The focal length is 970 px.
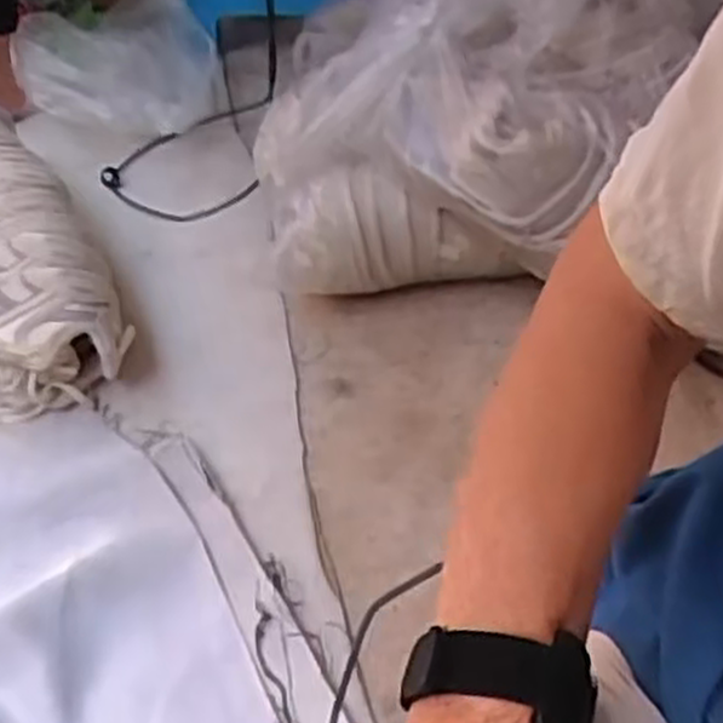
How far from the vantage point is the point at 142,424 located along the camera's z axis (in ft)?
3.255

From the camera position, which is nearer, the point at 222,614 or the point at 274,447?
the point at 222,614

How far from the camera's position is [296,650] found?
0.806m

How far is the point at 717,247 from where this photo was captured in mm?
302

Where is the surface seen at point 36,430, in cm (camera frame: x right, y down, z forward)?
(-33.2, 7.0, 99.5)

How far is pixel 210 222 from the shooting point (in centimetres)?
121.6

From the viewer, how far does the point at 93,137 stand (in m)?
1.286

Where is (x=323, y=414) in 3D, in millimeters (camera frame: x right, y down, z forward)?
(-38, 54, 992)

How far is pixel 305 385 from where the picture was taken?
101.6cm

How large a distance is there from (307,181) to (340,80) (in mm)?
119

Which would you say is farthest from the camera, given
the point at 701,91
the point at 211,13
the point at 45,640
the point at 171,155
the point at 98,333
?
the point at 211,13

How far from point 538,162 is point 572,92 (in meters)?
0.140

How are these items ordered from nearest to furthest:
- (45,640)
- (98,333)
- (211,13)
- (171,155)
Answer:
1. (45,640)
2. (98,333)
3. (171,155)
4. (211,13)

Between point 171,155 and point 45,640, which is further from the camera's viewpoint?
point 171,155

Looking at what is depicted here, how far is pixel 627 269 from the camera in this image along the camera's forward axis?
33.1 centimetres

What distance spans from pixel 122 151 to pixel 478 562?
1090 mm

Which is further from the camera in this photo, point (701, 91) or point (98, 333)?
point (98, 333)

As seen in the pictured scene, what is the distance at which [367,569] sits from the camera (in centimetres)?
86.9

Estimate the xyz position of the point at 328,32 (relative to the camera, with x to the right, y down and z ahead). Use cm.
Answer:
(-4.2, -42.6, 123.4)

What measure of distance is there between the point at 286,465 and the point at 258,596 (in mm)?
151

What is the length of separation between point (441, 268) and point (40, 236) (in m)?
0.427

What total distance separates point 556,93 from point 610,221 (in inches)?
25.92

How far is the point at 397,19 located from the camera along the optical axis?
97.3 centimetres
